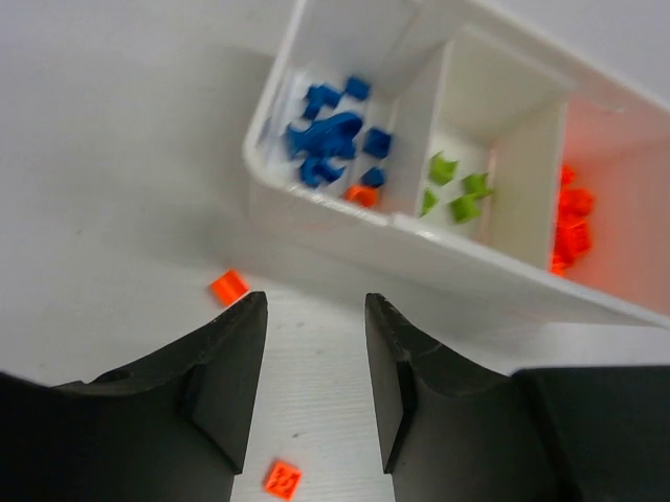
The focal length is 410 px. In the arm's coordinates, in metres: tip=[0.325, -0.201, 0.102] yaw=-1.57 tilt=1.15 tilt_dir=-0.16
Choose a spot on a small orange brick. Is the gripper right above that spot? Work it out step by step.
Small orange brick: pixel (228, 288)
Where the gripper would land: (272, 322)
Offset right in the image ≈ -0.027 m
Offset up in the image ≈ 0.018 m
Image right, in the arm's axes = (cos(yaw), sin(yaw)) = (cos(-1.57), sin(-1.57)) = (0.001, -1.000)
Image up, in the arm's axes = (-sin(yaw), cos(yaw)) = (1.000, 0.001)
Move = offset right × image right + offset up × image up = -0.027 × (0.001, -1.000) + 0.018 × (1.000, 0.001) = (0.018, 0.027) m
Target = tip + move = (0.325, -0.201) + (0.018, 0.027) = (0.343, -0.174) m
Length of the move = √(0.018² + 0.027²) = 0.032 m
Lined up (within 0.02 m)? 0.032 ≥ 0.02, so no
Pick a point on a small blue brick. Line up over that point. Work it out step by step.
Small blue brick: pixel (357, 88)
Where the gripper would land: (272, 322)
Offset right in the image ≈ 0.051 m
Offset up in the image ≈ 0.159 m
Image right, in the arm's axes = (cos(yaw), sin(yaw)) = (cos(-1.57), sin(-1.57)) = (0.001, -1.000)
Image up, in the arm's axes = (-sin(yaw), cos(yaw)) = (1.000, 0.001)
Move = offset right × image right + offset up × image up = 0.051 × (0.001, -1.000) + 0.159 × (1.000, 0.001) = (0.159, -0.051) m
Target = tip + move = (0.325, -0.201) + (0.159, -0.051) = (0.484, -0.252) m
Length of the move = √(0.159² + (-0.051)²) = 0.167 m
Lined up before moving (within 0.02 m)? 0.167 ≥ 0.02, so no
